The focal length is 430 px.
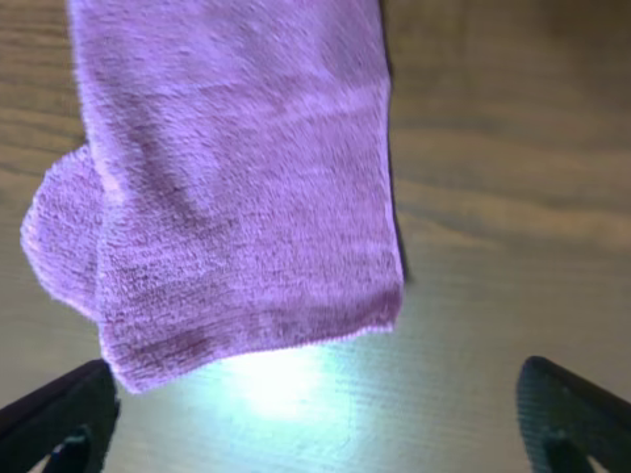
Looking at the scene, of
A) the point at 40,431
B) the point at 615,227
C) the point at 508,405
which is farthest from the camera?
the point at 508,405

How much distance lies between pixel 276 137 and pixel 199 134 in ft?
0.115

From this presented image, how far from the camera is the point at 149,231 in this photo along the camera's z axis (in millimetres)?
199

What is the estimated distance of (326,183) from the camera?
0.200 metres

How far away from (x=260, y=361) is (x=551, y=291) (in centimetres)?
15.2

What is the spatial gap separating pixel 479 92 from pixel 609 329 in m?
0.123

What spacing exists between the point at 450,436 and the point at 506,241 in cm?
11.0

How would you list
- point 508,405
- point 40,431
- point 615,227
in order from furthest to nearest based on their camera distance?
point 508,405 > point 615,227 > point 40,431

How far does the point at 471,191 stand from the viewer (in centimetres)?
19.2

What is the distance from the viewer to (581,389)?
7.6 cm

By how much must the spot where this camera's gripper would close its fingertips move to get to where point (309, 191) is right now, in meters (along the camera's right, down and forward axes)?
(-0.001, -0.056, 0.107)

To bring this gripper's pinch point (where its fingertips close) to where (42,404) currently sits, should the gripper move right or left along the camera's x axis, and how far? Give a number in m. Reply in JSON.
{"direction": "left", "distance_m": 0.045}

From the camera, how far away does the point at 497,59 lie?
0.577 ft

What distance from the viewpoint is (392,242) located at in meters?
0.201

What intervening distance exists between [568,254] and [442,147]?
0.242ft

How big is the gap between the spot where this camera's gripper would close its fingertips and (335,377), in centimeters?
14.4

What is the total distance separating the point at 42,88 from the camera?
222 mm

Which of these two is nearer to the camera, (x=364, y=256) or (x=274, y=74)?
(x=274, y=74)

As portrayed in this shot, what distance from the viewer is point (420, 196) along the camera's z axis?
197mm

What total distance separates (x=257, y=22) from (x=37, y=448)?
170mm

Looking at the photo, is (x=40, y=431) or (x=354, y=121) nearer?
(x=40, y=431)

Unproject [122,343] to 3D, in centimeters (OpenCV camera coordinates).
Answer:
(-9.4, 5.2, 20.7)

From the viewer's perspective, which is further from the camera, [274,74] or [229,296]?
[229,296]

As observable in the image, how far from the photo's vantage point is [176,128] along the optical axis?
19.1 cm

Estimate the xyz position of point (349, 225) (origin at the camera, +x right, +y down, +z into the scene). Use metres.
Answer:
(0.016, -0.005, 0.204)

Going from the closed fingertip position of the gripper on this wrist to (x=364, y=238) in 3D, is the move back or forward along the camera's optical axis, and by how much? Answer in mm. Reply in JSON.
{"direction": "forward", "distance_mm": 109}

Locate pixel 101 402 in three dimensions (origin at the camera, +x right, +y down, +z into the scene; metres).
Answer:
(-0.045, 0.035, 0.089)
